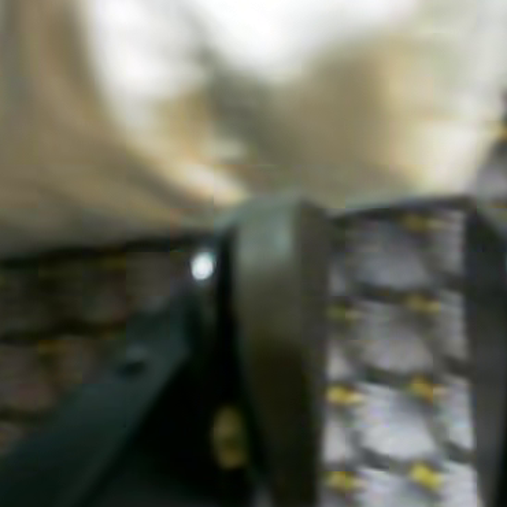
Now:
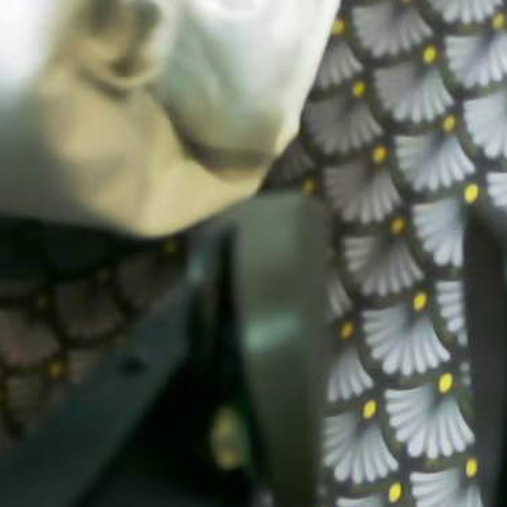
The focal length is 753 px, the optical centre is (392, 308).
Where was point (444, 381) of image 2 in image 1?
out of view
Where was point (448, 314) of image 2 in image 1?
out of view
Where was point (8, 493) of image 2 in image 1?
on the gripper
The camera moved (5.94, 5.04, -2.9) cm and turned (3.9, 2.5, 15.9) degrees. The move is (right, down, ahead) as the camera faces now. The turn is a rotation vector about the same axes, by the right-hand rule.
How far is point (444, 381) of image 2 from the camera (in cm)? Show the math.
Match in image 1: out of view, so can't triangulate
Depth by eye ≈ 24.5 cm
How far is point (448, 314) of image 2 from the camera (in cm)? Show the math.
Match in image 1: out of view, so can't triangulate
Depth by eye ≈ 24.8 cm
